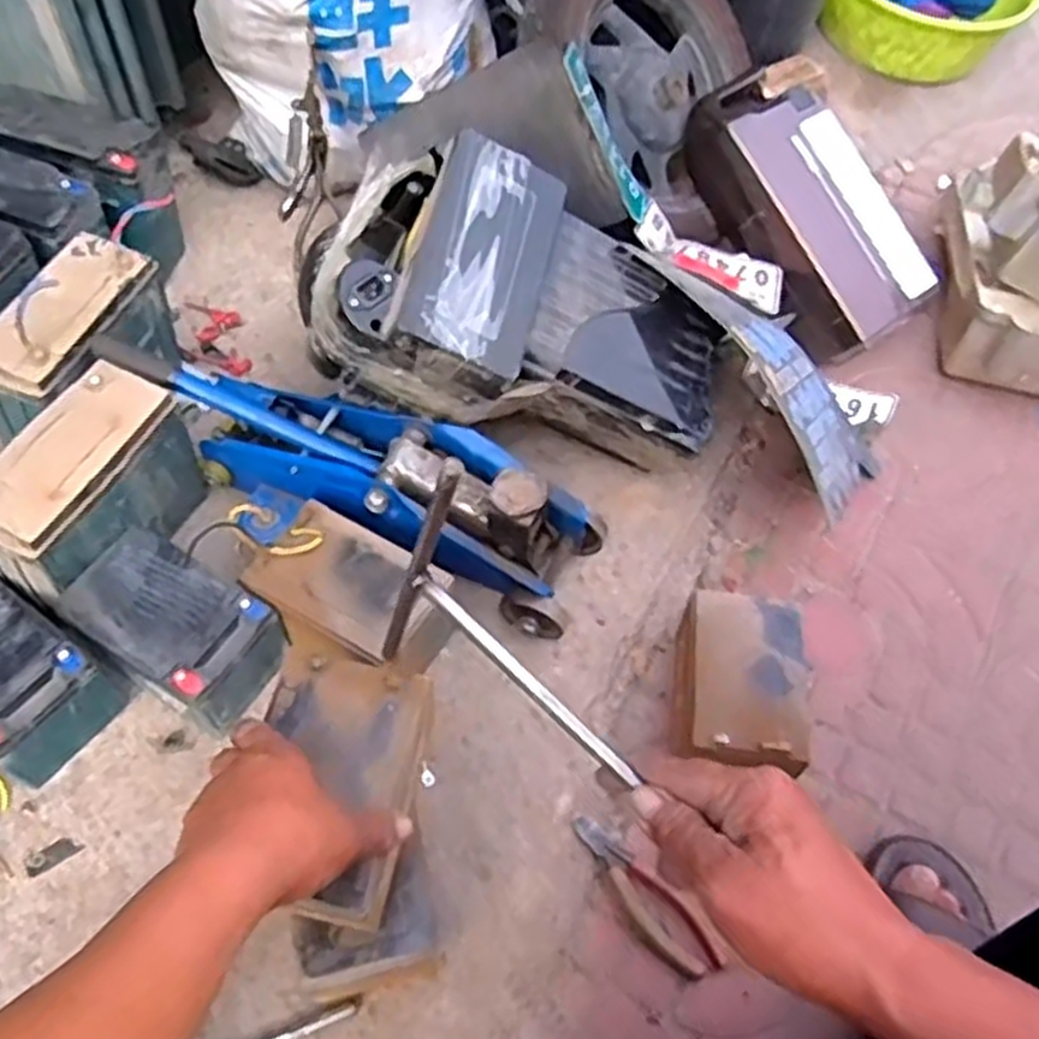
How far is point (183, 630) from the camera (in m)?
0.711
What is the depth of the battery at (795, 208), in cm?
105.3
